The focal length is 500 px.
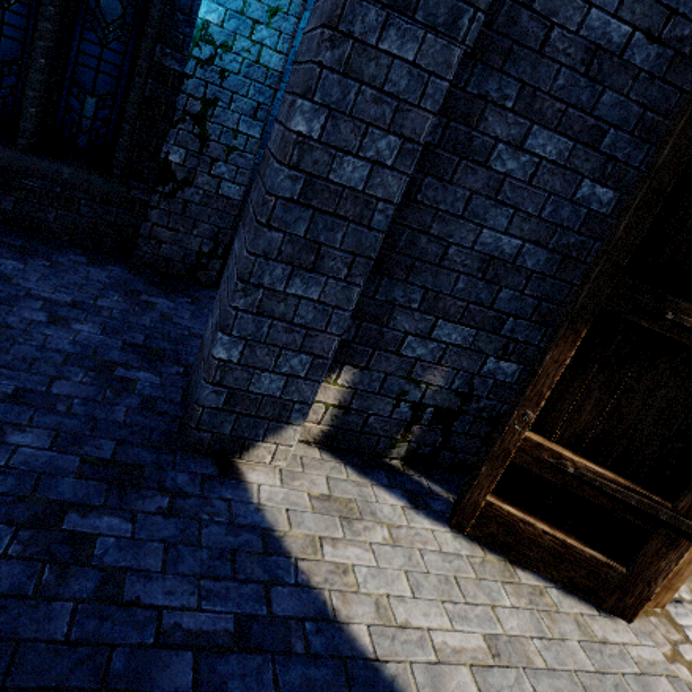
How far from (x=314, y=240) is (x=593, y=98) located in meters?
2.13

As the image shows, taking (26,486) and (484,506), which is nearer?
(26,486)

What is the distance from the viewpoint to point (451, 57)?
268 centimetres

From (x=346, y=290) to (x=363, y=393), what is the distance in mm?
1088

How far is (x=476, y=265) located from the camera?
3.72 meters

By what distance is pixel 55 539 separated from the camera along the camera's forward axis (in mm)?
2625

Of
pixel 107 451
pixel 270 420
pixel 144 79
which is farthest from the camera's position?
pixel 144 79

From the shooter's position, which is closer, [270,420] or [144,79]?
[270,420]

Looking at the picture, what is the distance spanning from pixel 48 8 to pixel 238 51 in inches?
74.7

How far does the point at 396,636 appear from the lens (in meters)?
3.01

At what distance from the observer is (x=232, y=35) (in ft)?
15.8

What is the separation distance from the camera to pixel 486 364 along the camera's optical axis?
4193mm

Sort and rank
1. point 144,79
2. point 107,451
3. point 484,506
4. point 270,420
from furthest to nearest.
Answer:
point 144,79, point 484,506, point 270,420, point 107,451

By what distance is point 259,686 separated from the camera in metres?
2.47

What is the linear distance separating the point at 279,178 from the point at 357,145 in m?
0.49

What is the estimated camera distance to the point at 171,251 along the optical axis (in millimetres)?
5789

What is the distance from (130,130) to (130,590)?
15.1 feet

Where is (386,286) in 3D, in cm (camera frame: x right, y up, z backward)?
(29, 45, -363)

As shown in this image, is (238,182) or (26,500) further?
(238,182)

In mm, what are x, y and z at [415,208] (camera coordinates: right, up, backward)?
(470, 952, -3389)

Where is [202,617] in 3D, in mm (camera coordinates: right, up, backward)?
(-713, -1309, -2623)

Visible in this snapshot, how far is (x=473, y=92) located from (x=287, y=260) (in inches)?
63.2

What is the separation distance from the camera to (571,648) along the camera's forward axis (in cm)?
348
